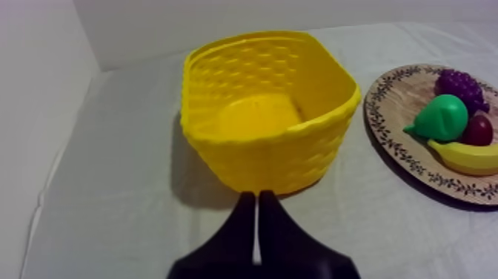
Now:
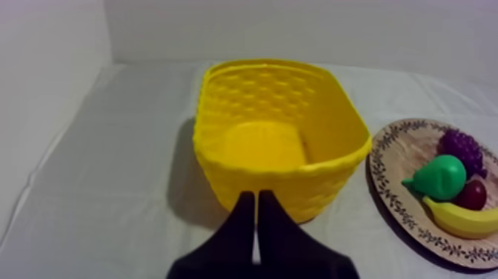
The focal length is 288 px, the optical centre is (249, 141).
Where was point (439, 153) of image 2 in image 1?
[436, 95]
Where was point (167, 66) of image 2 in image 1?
[153, 63]
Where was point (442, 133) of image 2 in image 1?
[437, 75]
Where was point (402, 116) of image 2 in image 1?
[393, 66]
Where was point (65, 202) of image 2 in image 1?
[76, 212]
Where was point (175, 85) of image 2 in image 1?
[163, 80]
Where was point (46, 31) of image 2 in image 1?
[27, 55]
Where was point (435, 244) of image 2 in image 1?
[448, 186]
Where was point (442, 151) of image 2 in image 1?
[439, 93]
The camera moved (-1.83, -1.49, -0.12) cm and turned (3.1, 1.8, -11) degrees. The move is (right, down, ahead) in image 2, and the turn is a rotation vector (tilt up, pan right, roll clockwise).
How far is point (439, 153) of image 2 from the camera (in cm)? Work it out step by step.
Match in image 1: (436, 95)
Lens distortion: too large to triangulate
Depth by eye: about 43.6 cm
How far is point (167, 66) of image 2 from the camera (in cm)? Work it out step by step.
Match in image 1: (153, 63)
Lens distortion: too large to triangulate
Depth by eye: about 64.9 cm
